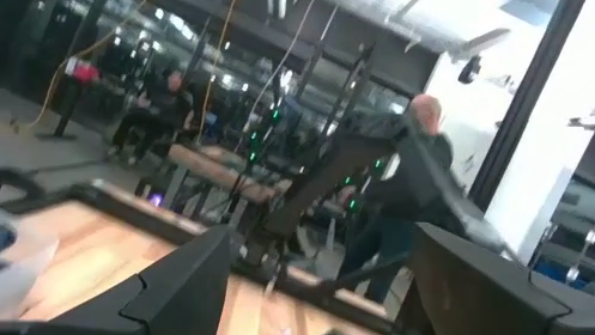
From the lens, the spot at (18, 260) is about 41 cm away.
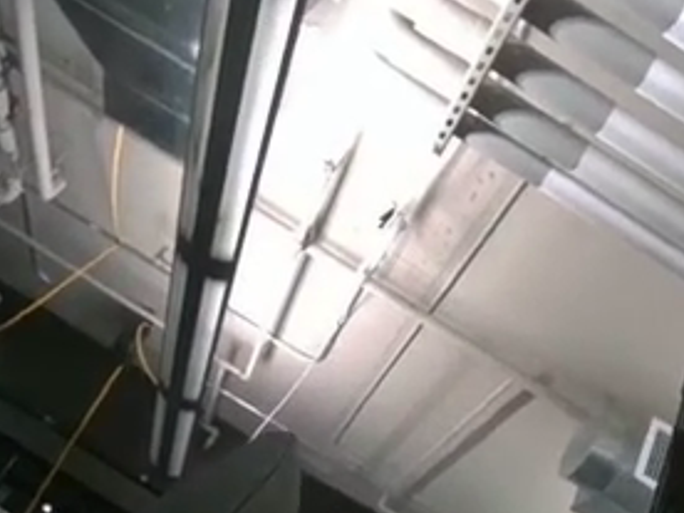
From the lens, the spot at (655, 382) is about 271 cm away.
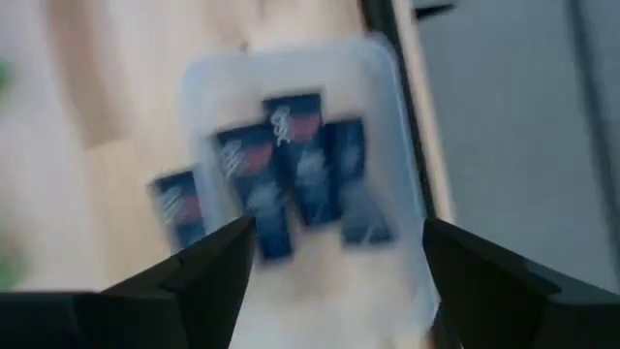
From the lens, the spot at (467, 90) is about 113 cm away.
